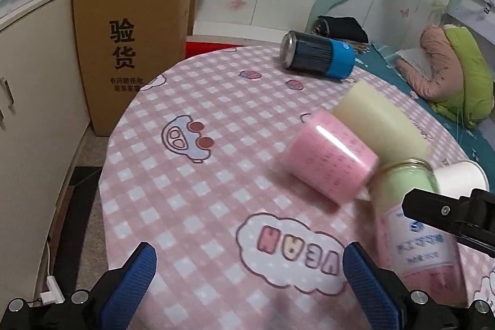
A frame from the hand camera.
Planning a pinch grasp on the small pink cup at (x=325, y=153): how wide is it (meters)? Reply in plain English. The physical width of the small pink cup at (x=325, y=153) comes out to 0.066 meters.
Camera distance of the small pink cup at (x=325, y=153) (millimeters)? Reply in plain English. Relative to the camera, the small pink cup at (x=325, y=153) sits at a depth of 187 millimeters.
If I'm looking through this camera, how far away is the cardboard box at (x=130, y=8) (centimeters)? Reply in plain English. Along the camera's viewing axis, the cardboard box at (x=130, y=8) is 69.1 centimeters out.
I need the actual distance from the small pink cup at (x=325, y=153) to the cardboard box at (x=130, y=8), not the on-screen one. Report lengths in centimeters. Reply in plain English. The distance of the small pink cup at (x=325, y=153) from the cardboard box at (x=130, y=8) is about 90.7 centimeters.
